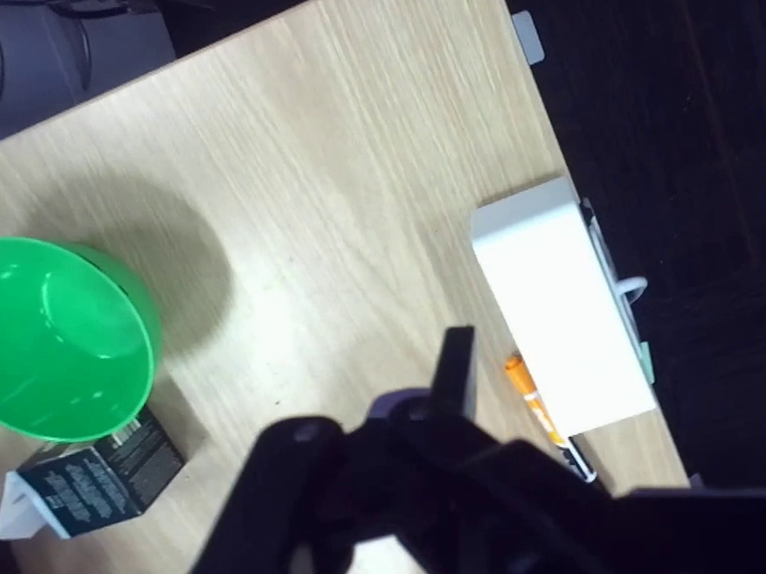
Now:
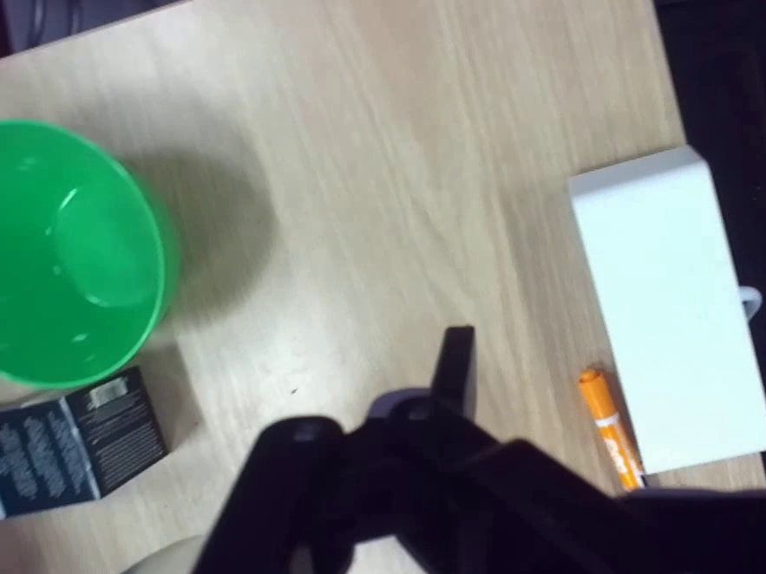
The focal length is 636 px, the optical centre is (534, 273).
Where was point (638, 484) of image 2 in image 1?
[566, 443]
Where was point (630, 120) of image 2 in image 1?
[517, 153]
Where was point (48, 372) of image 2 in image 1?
[80, 429]
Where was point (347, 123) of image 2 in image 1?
[276, 184]
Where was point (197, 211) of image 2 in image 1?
[163, 272]
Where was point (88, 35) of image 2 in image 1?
[30, 132]
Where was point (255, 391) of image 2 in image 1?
[245, 406]
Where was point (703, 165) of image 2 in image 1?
[573, 204]
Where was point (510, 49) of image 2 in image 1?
[405, 105]
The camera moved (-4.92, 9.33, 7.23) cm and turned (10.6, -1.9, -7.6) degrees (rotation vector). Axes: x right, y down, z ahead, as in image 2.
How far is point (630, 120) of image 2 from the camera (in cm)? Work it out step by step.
In image 1: (517, 153)
Lens distortion: small
Without the rotation = (517, 153) rotated by (-10.6, 1.9, 7.6) degrees = (546, 272)
Disparity in y = 272 − 120 = 152 px
Pixels from centre = 272 − 273 = -1 px
Depth = (focal length × move down − pixels from centre × move ahead) ÷ disparity = (636 × 9.33 − (-1) × 7.23) ÷ 152 = (5933.88 − (-7.23)) ÷ 152 = 5941.11 ÷ 152 = 39.1 cm
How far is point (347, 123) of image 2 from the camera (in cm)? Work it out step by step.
In image 1: (276, 184)
Lens distortion: small
Without the rotation = (276, 184) rotated by (-10.6, 1.9, 7.6) degrees = (309, 271)
Disparity in y = 271 − 123 = 148 px
Pixels from centre = 271 − 273 = -2 px
Depth = (focal length × move down − pixels from centre × move ahead) ÷ disparity = (636 × 9.33 − (-2) × 7.23) ÷ 148 = (5933.88 − (-14.46)) ÷ 148 = 5948.34 ÷ 148 = 40.2 cm
